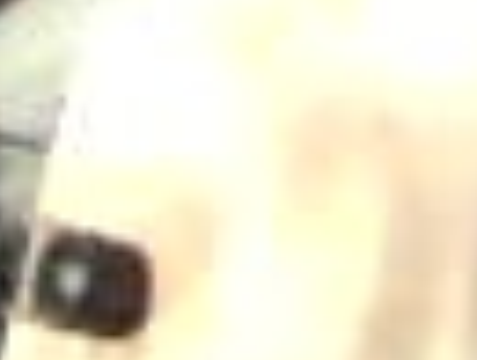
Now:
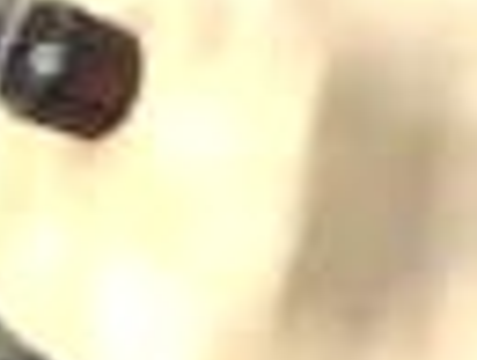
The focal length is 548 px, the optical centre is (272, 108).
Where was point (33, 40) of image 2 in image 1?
[59, 263]
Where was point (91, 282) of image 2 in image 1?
out of view
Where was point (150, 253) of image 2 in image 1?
out of view
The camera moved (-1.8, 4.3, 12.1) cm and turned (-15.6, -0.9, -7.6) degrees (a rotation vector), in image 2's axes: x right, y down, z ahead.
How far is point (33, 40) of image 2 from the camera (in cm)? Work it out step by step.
In image 1: (59, 263)
Lens distortion: too large to triangulate
Estimated depth ≈ 41.8 cm
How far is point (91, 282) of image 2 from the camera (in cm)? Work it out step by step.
In image 1: out of view, so can't triangulate
Estimated depth ≈ 47.7 cm
